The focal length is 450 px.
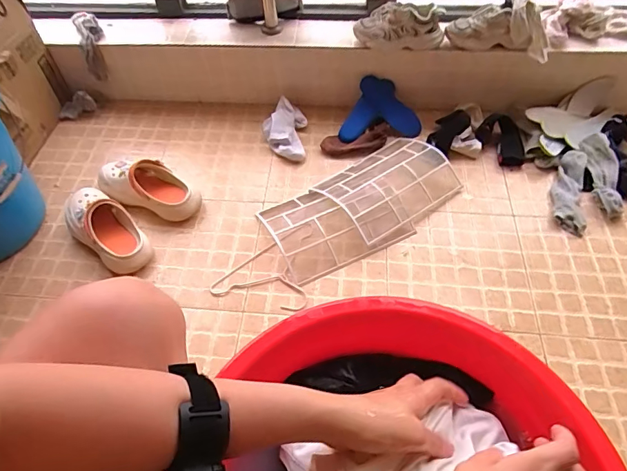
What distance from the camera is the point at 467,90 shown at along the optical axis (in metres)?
1.254

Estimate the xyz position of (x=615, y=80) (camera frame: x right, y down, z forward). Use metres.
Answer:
(0.797, -0.409, 1.206)

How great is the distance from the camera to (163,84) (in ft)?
4.256

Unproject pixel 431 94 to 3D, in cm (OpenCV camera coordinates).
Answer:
(33.3, -39.9, 127.8)

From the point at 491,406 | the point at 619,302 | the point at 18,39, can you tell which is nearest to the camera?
the point at 491,406

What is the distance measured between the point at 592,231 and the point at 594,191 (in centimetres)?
11.0

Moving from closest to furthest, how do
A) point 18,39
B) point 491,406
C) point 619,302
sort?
point 491,406
point 619,302
point 18,39

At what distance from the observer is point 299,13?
1240 mm

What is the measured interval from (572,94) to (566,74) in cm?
6.7

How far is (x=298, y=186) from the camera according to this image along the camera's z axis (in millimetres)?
1160

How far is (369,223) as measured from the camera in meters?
1.053

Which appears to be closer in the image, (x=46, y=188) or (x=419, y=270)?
(x=419, y=270)

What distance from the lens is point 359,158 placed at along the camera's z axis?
1.204 m

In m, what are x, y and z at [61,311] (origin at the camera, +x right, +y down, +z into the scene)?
(-0.208, 0.063, 0.365)

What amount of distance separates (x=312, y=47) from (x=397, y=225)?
1.771 ft

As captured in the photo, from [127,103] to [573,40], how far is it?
1237mm

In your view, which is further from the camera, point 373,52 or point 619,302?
point 373,52

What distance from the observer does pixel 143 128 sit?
1.283m

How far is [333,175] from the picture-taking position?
1169 mm

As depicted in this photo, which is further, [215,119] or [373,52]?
[215,119]

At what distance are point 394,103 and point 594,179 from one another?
1.766ft

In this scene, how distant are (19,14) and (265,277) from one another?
2.975 feet

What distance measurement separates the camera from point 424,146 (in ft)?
3.852
